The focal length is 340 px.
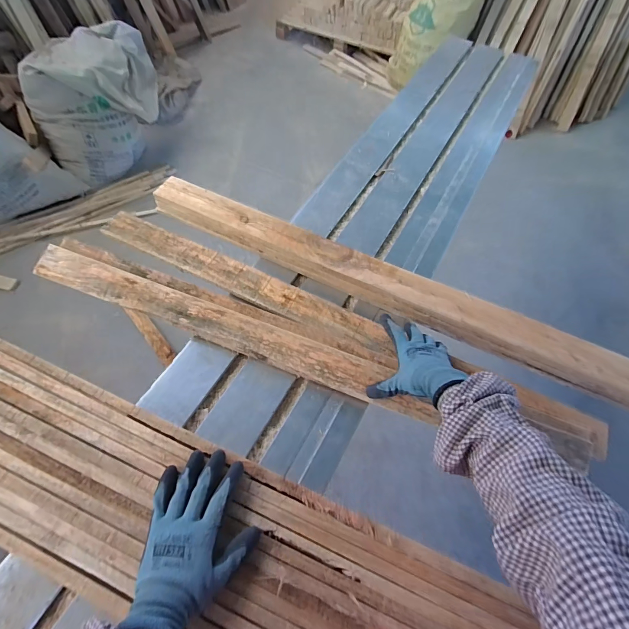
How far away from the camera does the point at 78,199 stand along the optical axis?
5.503 feet

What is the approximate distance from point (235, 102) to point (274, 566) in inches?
93.98

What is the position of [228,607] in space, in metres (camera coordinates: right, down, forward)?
(-0.092, 0.313, 0.363)

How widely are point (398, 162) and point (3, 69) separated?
2113mm

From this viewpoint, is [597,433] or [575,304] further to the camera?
[575,304]

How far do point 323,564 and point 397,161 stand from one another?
2.668 feet

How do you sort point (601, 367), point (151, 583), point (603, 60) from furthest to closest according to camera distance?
point (603, 60) > point (601, 367) > point (151, 583)

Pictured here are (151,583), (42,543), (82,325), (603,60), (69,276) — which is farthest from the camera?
(603,60)

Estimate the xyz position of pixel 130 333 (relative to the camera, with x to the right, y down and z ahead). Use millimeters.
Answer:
(-777, 81, 1431)

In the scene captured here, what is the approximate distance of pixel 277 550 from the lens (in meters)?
0.391

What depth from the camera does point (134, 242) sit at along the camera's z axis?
651mm

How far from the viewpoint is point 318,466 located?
0.495m

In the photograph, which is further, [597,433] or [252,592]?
[597,433]

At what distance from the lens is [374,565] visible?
38.6 centimetres

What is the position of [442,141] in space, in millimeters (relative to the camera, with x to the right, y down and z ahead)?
(329, -446, 871)

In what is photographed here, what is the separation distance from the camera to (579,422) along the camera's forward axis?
511 millimetres

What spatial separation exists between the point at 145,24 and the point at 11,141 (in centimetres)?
115.6

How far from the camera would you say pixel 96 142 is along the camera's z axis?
1605 millimetres

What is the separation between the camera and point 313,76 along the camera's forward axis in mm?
2230

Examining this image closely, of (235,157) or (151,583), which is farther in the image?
(235,157)

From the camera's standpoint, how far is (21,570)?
1.381ft

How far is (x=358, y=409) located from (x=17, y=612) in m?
0.487

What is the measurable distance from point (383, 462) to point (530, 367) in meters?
0.777
